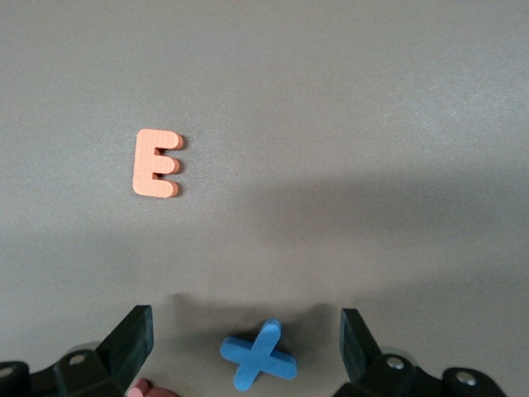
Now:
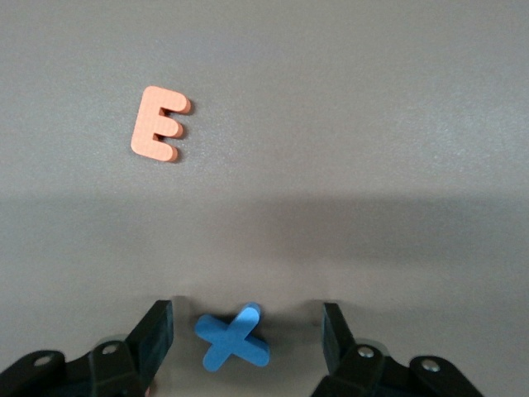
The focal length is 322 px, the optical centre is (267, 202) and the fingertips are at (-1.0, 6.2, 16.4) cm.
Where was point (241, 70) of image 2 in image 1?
[226, 99]
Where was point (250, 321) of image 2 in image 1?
[273, 337]
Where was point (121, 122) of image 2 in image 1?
[121, 167]
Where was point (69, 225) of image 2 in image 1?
[84, 268]
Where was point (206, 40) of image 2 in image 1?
[187, 76]
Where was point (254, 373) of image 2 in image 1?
[286, 386]
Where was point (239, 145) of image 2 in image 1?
[234, 170]
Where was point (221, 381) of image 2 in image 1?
out of view
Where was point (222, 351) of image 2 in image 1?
[251, 370]
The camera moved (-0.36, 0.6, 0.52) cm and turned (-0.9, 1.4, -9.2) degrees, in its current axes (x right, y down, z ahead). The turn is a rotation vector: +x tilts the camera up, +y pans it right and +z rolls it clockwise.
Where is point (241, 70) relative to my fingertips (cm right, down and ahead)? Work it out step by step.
Same point in image 1: (226, 99)
Lens distortion: small
Without the rotation = (226, 99) rotated by (0.9, -1.4, 9.2) degrees = (235, 87)
Disparity in y = 87 − 70 = 17 px
Pixels from centre = 87 − 202 = -115 px
Depth = (focal length × move down − pixels from centre × move ahead) ÷ disparity = (322 × 0.6 − (-115) × 0.52) ÷ 17 = (193.2 − (-59.8)) ÷ 17 = 253 ÷ 17 = 14.9 cm
Right of the camera = (x − centre x) × depth ÷ focal length = (241 − 267) × 14.9 ÷ 322 = -1.2 cm
Down from the camera = (y − centre y) × depth ÷ focal length = (70 − 202) × 14.9 ÷ 322 = -6.1 cm
Offset = (right, down, depth) − fingertips = (-1.2, -6.1, 14.9) − (-1.0, 6.2, 16.4) = (-0.2, -12.3, -1.5) cm
If I closed now, would that point be between the fingertips? no
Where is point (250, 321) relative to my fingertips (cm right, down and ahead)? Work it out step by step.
Same point in image 1: (273, 337)
Lens distortion: small
Without the rotation = (273, 337) rotated by (0.9, -1.4, 9.2) degrees = (244, 330)
Disparity in y = 330 − 321 = 9 px, too small to triangulate
Estimated depth ≈ 14.9 cm
Right of the camera = (x − centre x) × depth ÷ focal length = (250 − 267) × 14.9 ÷ 322 = -0.8 cm
Down from the camera = (y − centre y) × depth ÷ focal length = (321 − 202) × 14.9 ÷ 322 = 5.5 cm
Offset = (right, down, depth) − fingertips = (-0.8, 5.5, 14.9) − (-1.0, 6.2, 16.4) = (0.2, -0.7, -1.5) cm
If I closed now, would that point be between the fingertips? yes
